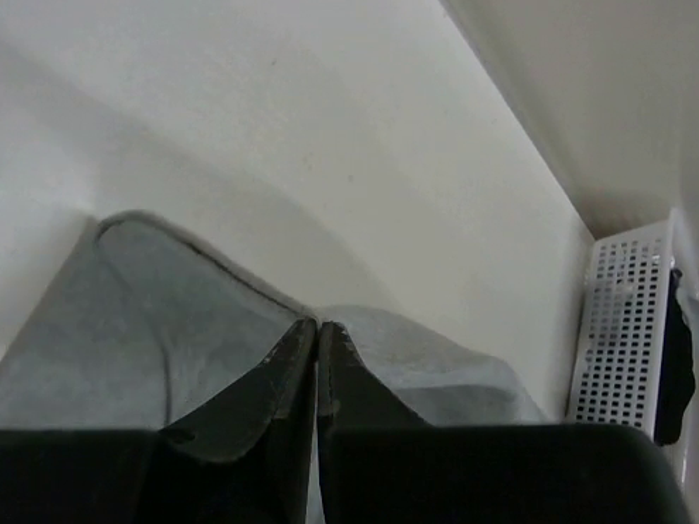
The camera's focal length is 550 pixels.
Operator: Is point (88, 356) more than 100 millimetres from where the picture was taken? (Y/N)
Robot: Y
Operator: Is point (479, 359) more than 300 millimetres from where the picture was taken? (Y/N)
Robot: Y
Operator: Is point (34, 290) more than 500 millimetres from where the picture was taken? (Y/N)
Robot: N
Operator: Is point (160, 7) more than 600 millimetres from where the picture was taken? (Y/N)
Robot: N
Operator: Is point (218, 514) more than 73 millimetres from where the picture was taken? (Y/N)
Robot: N
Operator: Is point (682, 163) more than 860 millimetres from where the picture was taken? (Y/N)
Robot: N
